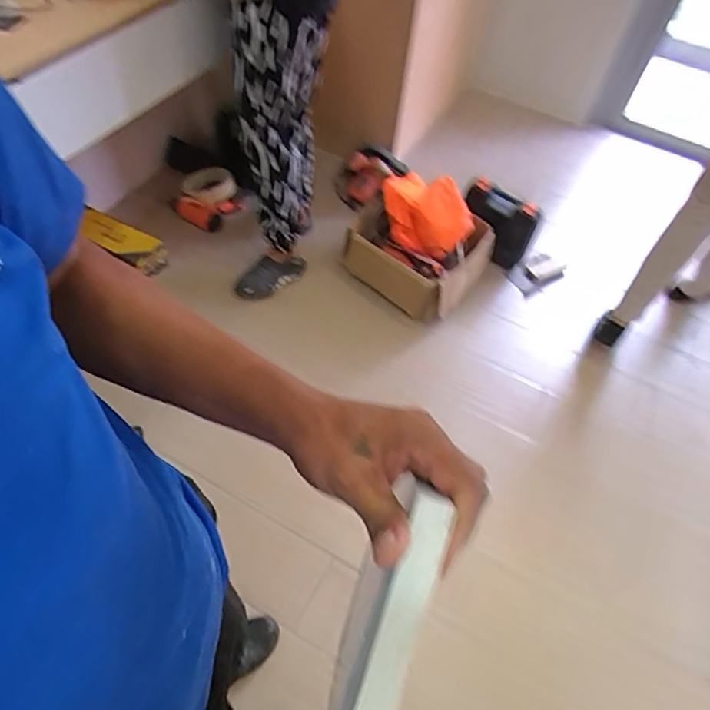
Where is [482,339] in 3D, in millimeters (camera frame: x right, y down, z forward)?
(423, -52, 1785)

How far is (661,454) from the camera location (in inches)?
60.73

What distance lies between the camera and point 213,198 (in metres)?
1.971

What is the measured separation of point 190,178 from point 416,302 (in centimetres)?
99.8

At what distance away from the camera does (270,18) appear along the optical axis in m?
1.257

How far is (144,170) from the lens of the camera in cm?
204.6

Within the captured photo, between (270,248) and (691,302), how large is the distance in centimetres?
146.8

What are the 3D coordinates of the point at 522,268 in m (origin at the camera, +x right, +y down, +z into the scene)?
(0.594, -0.307, 1.905)

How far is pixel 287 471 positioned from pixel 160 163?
134.1cm

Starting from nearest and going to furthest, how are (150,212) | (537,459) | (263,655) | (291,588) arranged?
1. (263,655)
2. (291,588)
3. (537,459)
4. (150,212)

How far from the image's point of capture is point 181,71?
1.461 m

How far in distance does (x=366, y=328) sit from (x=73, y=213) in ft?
5.221

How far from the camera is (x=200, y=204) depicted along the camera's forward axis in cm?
197.6

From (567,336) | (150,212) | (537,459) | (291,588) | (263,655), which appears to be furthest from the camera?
(150,212)

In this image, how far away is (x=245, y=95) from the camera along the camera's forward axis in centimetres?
141.7

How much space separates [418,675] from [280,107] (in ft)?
4.818

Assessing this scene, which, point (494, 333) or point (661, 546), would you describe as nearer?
point (661, 546)

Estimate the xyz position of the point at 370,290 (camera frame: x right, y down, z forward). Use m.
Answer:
(0.054, -0.223, 1.840)

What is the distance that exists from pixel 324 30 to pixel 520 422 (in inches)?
48.60

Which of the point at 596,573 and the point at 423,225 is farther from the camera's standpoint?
the point at 423,225

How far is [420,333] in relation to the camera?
5.914ft

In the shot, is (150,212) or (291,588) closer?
(291,588)

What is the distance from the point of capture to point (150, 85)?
144.8 centimetres
